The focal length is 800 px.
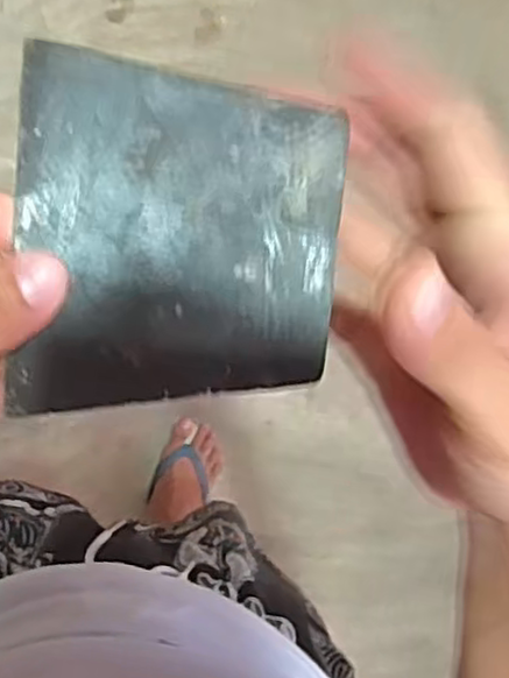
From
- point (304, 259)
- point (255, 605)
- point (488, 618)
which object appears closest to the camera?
point (304, 259)

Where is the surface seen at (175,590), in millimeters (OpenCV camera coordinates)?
(-51, 162, 503)

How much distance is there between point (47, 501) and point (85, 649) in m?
0.389

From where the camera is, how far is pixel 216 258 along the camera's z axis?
24.3 cm

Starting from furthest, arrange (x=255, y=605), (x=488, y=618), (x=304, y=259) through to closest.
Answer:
(x=255, y=605) → (x=488, y=618) → (x=304, y=259)

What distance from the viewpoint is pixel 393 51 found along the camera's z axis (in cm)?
159.3

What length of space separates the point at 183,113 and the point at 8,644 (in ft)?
1.033

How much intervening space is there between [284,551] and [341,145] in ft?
4.250

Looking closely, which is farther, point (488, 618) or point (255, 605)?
point (255, 605)

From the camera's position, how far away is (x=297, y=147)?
0.798 feet

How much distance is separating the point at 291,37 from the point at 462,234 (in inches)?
53.51

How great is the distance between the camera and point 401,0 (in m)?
1.600

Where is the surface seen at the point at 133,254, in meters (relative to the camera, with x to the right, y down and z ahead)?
(-0.037, -0.024, 0.241)

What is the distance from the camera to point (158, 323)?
24.1 cm

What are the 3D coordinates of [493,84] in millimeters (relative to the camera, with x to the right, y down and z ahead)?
(417, -447, 1610)

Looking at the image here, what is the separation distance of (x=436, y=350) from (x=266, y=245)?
58 millimetres

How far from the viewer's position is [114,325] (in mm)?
240

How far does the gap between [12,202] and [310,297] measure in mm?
94

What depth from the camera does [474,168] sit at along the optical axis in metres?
0.261

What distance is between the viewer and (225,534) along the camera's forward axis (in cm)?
74.4

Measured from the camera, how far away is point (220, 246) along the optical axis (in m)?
0.243
